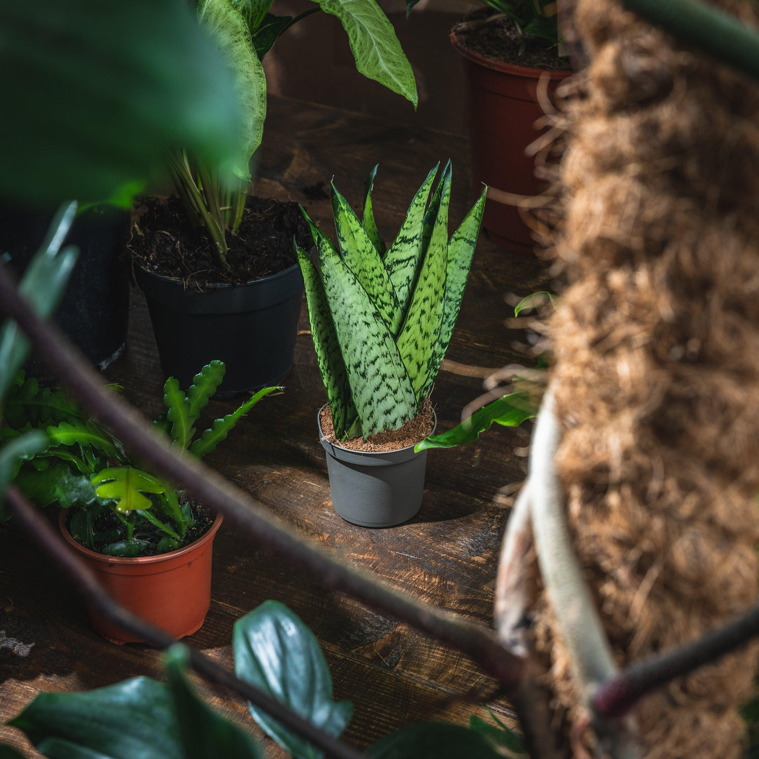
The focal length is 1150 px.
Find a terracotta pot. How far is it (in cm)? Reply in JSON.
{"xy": [504, 139], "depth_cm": 117.8}
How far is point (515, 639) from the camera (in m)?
0.473
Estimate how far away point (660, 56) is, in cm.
42.6
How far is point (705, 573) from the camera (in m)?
0.445
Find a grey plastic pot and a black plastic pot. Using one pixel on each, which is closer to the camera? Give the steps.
Grey plastic pot: pixel (374, 482), depth ≈ 85.8 cm
Black plastic pot: pixel (225, 327), depth ≈ 96.7 cm
Compare the depths: 85.8 < 96.7
Closer to the camera: grey plastic pot
